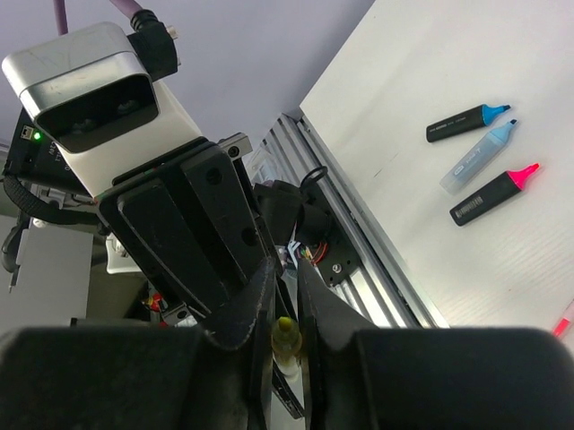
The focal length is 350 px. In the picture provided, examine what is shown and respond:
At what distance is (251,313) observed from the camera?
87mm

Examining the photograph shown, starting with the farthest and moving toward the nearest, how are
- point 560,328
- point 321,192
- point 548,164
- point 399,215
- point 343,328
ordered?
point 321,192, point 399,215, point 548,164, point 560,328, point 343,328

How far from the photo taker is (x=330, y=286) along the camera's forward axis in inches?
20.76

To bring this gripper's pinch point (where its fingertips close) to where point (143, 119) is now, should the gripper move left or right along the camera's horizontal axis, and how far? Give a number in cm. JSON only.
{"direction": "left", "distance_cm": 5.8}

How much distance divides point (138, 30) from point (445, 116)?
424 mm

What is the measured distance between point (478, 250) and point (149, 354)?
0.417 meters

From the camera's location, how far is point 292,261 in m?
0.618

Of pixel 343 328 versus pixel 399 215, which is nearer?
pixel 343 328

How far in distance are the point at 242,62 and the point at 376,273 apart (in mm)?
464

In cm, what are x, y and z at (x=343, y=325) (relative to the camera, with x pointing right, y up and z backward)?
(1.2, -2.3, -7.7)

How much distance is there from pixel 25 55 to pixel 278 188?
0.379m

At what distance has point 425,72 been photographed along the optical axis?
499 millimetres

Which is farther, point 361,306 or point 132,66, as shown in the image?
point 361,306

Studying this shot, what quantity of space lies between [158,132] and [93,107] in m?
0.030

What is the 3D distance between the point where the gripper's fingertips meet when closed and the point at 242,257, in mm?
28

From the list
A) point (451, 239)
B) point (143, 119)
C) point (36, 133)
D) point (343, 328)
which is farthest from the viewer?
point (451, 239)

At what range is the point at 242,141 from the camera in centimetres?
17.7

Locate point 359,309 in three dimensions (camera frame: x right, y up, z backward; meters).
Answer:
(0.096, -0.127, -0.490)

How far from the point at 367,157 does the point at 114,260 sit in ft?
4.491

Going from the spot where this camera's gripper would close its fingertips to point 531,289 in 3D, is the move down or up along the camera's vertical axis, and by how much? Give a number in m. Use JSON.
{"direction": "down", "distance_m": 0.050}

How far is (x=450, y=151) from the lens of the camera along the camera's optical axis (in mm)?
439

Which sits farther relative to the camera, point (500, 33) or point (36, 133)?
point (500, 33)

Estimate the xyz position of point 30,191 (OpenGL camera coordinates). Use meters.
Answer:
(-0.155, 0.016, -0.207)

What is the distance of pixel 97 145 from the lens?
0.141 metres

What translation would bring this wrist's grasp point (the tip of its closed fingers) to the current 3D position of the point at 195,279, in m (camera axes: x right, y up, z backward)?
(-0.042, -0.008, -0.011)

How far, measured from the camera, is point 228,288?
0.554ft

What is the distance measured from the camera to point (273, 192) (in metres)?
0.476
